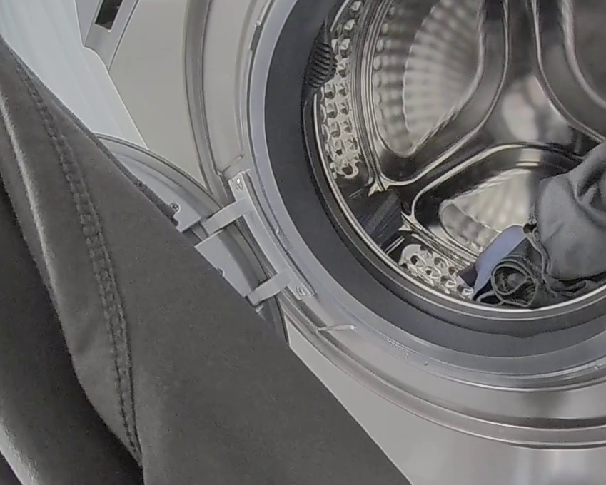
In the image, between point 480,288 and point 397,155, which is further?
point 397,155

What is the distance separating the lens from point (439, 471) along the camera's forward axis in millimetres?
343

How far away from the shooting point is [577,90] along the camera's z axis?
344mm

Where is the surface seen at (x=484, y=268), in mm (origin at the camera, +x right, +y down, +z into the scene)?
(196, 22, 375)

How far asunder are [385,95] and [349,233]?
0.268 metres

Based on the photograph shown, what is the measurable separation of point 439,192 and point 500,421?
0.366 metres

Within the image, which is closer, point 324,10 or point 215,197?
point 324,10

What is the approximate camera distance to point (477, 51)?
0.414 m

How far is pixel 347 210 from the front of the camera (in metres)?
0.380

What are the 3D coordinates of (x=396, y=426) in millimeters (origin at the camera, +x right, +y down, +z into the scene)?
(96, 194, 354)

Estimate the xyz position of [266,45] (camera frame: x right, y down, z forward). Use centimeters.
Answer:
(-2.8, -13.7, 25.6)

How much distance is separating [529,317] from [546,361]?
0.227 ft

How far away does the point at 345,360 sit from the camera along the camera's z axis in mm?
363

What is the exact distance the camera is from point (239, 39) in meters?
0.280

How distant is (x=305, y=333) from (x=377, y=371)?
0.287 ft

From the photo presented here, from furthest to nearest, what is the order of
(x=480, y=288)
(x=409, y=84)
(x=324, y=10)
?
(x=409, y=84), (x=480, y=288), (x=324, y=10)

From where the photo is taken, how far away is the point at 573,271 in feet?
0.838

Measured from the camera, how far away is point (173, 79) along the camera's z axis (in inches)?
13.29

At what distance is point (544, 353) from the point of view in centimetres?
21.7

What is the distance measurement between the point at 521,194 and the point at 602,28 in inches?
9.15

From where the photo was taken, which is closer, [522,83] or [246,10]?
[246,10]

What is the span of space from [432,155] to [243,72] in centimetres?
32.7

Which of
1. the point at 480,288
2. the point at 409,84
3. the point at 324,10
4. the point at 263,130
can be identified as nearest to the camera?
the point at 324,10
